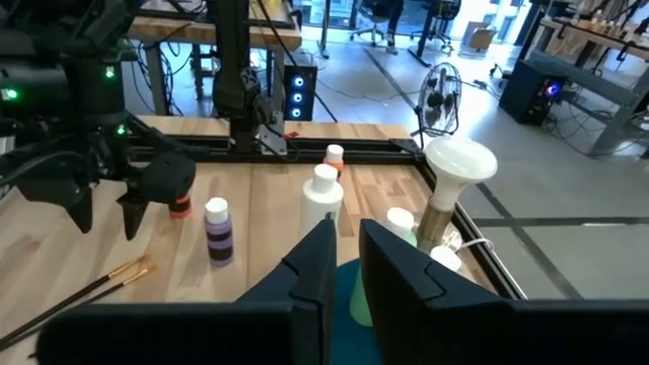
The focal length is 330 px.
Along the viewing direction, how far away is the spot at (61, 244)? 446 mm.
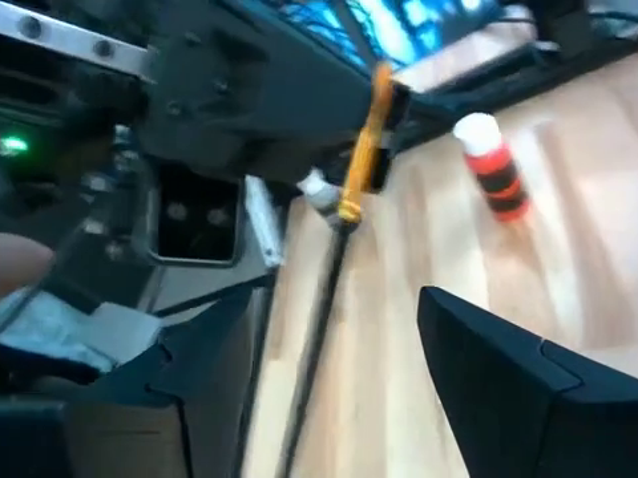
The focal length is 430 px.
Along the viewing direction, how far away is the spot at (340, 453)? 339 mm.
